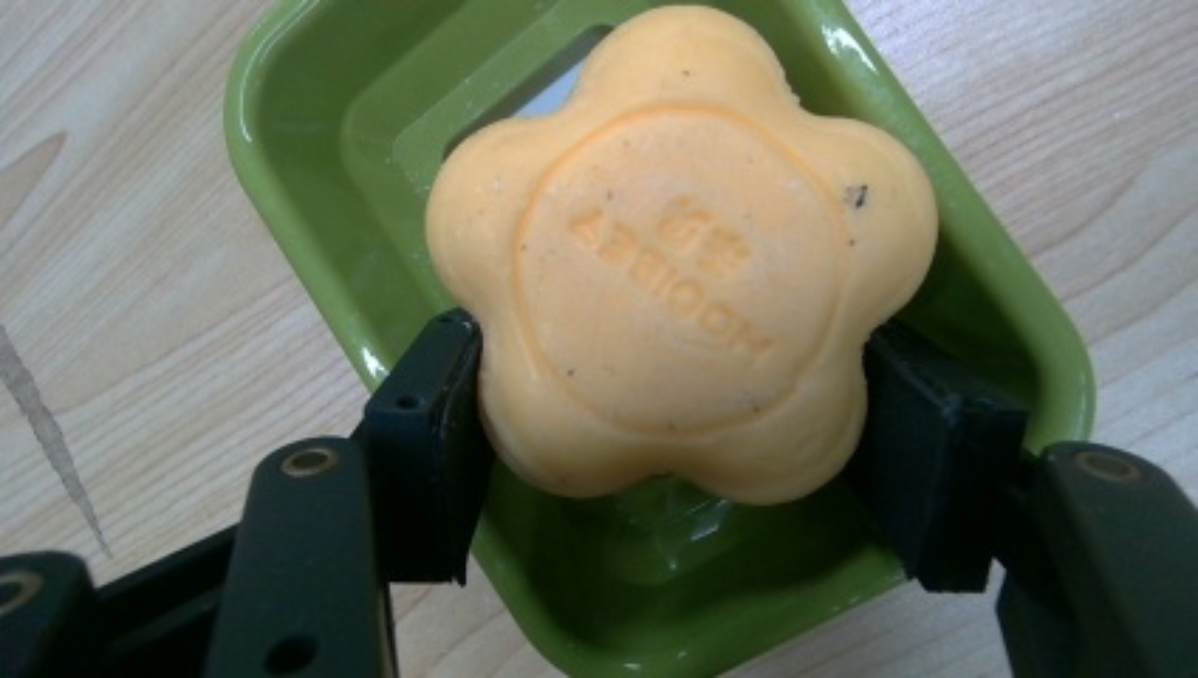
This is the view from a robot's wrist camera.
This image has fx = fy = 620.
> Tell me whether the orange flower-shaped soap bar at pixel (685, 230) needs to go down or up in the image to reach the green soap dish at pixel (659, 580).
Down.
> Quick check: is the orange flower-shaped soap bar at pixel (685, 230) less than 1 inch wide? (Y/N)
N.
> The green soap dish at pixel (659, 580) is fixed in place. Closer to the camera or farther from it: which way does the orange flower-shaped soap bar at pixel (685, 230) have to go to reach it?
Farther.
